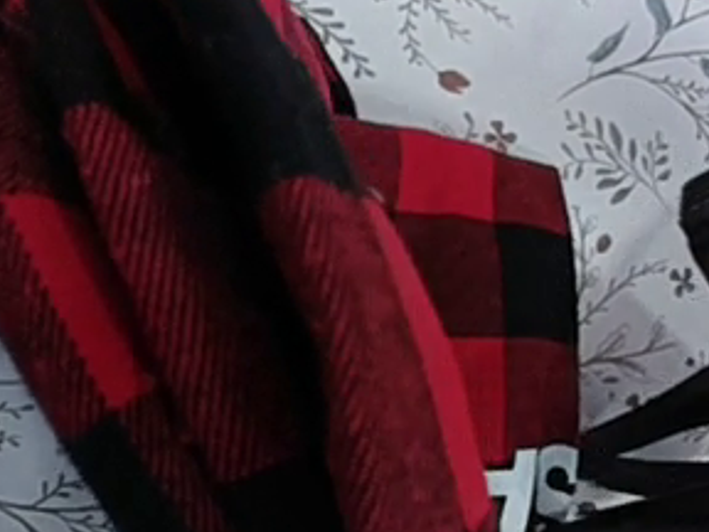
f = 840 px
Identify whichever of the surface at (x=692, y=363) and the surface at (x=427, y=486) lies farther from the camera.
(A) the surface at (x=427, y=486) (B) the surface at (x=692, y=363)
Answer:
(B)
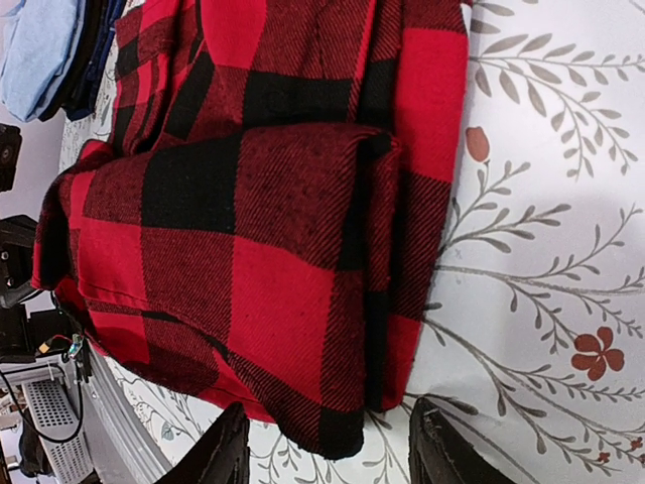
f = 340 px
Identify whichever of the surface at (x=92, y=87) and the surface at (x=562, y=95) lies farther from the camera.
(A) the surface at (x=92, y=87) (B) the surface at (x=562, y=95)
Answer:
(A)
